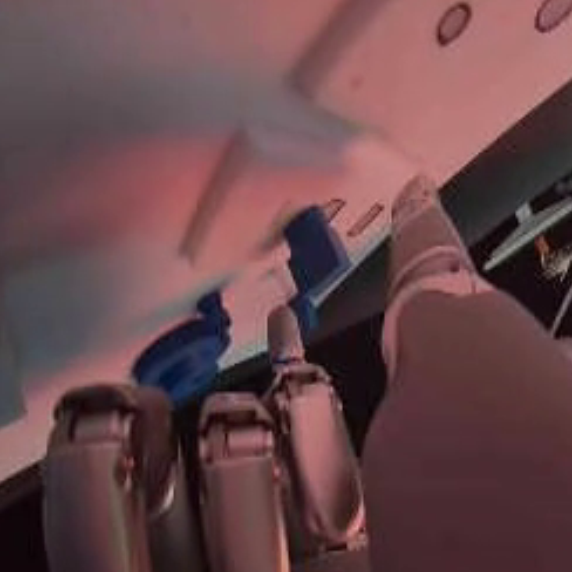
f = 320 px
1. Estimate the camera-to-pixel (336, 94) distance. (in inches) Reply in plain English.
Approximately 3.5 in.
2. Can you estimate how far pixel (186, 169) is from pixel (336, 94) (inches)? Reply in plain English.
The distance is about 1.8 in.
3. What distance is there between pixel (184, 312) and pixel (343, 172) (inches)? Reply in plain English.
They're about 3.9 in apart.
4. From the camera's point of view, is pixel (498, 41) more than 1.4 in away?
Yes
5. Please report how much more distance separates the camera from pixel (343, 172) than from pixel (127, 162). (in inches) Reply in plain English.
Pixel (343, 172) sits 1.8 in further back.
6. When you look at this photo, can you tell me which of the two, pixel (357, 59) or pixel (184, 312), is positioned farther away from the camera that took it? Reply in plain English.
Looks like pixel (184, 312).
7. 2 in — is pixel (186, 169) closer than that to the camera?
No
